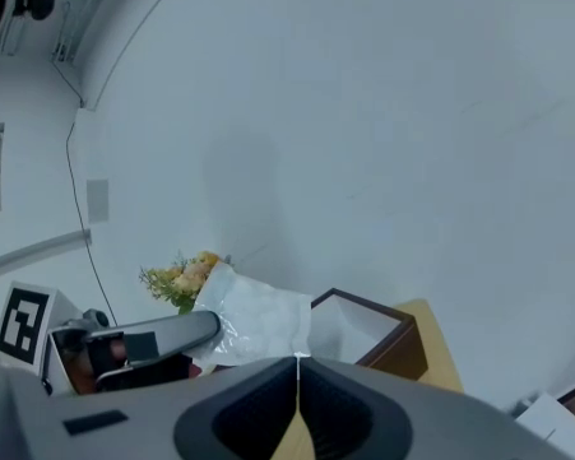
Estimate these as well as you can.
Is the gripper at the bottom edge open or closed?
Closed, or nearly so
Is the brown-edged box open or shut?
The brown-edged box is open at the top.
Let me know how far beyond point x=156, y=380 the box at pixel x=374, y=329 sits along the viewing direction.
I'd say 12.7 cm.
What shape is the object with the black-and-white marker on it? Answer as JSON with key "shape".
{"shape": "cube"}
